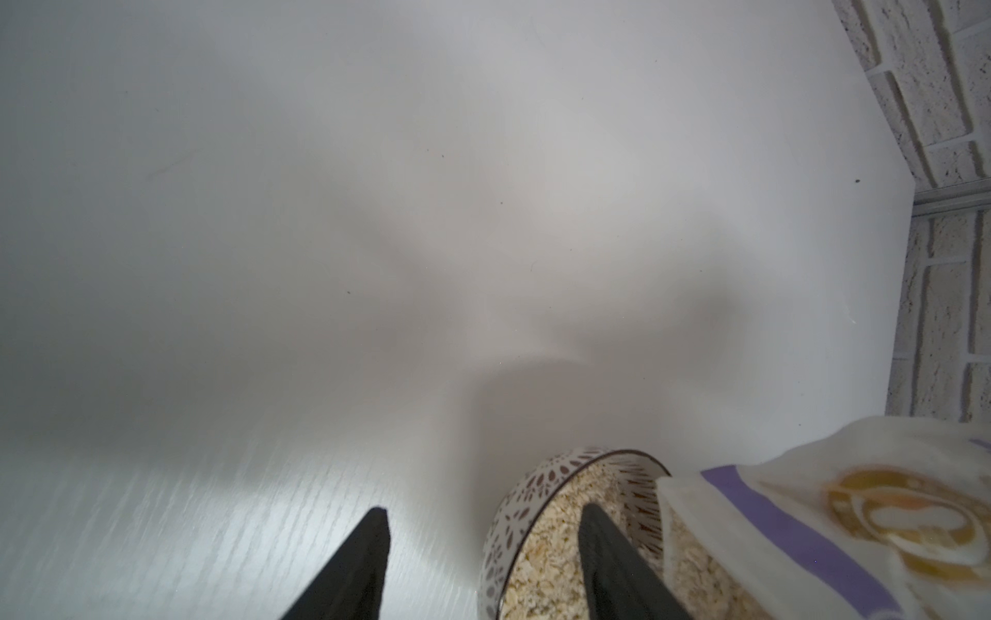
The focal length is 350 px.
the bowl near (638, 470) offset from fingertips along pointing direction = 0.053 metres
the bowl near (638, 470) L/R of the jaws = right
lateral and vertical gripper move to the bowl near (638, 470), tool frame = right by 0.070 metres, down by 0.047 metres
